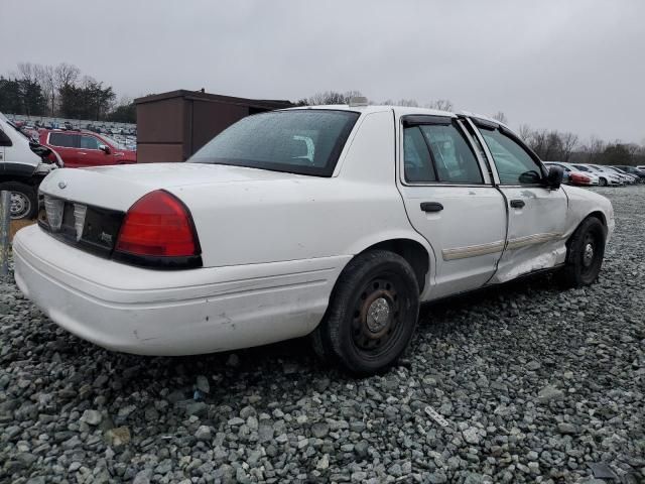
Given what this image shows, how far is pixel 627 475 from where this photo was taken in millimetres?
2111

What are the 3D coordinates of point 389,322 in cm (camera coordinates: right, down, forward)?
(37, 44, 284)

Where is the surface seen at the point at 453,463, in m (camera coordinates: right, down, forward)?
(0.54, 0.92, 2.16)

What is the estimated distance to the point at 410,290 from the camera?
288 centimetres

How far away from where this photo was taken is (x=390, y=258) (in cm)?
272

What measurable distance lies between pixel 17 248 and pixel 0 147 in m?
5.32

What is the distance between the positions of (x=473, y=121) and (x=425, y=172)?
86cm

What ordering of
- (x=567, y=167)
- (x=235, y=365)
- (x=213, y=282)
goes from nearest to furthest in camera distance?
(x=213, y=282), (x=235, y=365), (x=567, y=167)

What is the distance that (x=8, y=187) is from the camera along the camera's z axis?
7.10m

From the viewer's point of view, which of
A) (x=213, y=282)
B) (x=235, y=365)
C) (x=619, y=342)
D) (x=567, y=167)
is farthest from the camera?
(x=567, y=167)

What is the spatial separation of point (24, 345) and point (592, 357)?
136 inches

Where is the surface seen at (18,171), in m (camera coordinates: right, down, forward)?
(-4.20, -0.97, 7.14)

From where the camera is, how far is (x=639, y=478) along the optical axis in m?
2.11

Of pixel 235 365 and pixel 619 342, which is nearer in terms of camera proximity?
pixel 235 365

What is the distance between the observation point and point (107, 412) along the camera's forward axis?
2350mm

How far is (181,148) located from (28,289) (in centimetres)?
768

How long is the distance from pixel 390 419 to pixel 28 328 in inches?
91.4

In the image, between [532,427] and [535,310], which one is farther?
[535,310]

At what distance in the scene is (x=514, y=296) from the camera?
4.43m

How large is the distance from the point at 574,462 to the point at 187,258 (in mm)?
1835

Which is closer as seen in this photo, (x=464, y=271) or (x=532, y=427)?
(x=532, y=427)

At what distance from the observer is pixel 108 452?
2.09 m

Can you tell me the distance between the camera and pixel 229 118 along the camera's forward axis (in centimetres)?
1029
